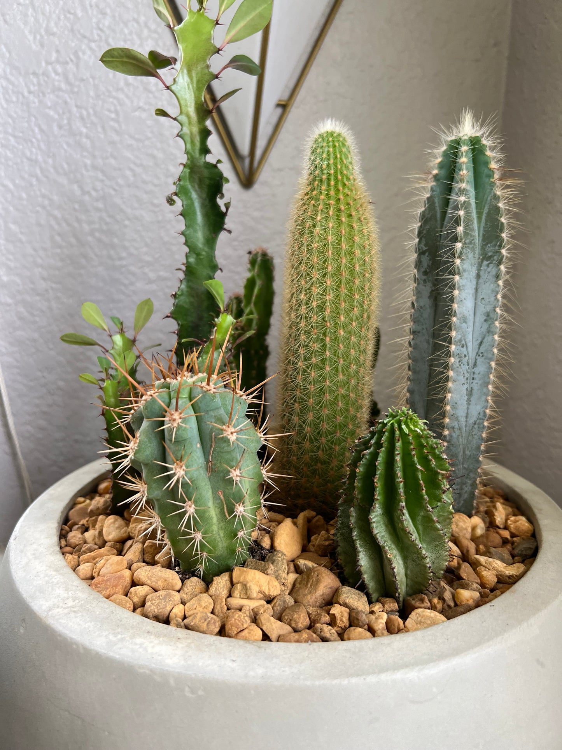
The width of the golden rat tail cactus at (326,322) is 4.3 cm.
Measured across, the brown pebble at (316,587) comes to 2.1 cm.
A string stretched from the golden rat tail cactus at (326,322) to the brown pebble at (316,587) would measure 12.4 cm.
